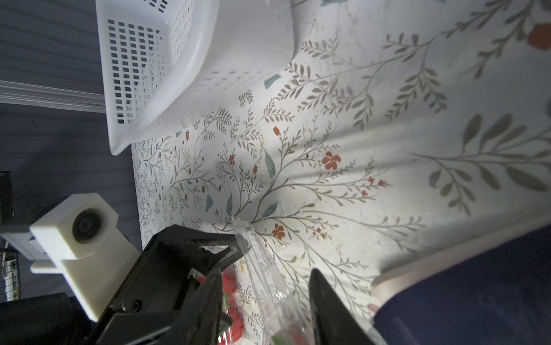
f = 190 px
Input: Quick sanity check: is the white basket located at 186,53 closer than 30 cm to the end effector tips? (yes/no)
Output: yes
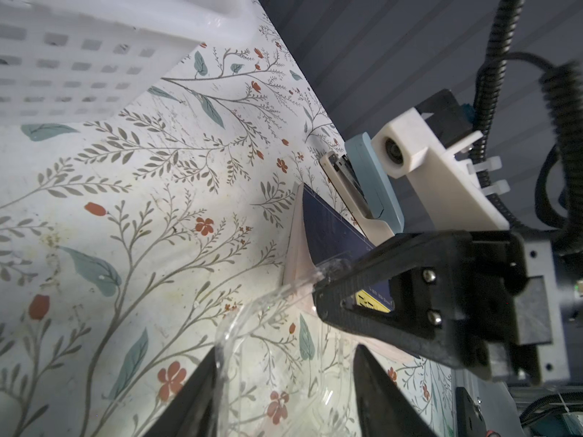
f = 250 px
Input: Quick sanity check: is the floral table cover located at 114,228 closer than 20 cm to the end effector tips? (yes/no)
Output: yes
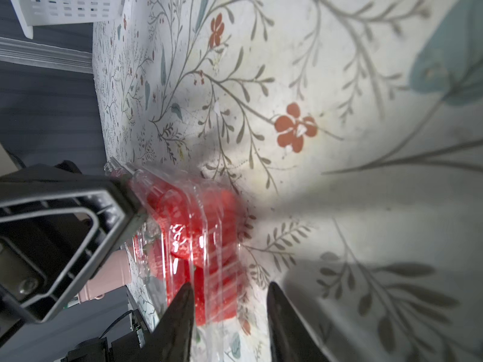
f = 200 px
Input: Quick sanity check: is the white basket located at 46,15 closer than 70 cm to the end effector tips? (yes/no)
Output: yes
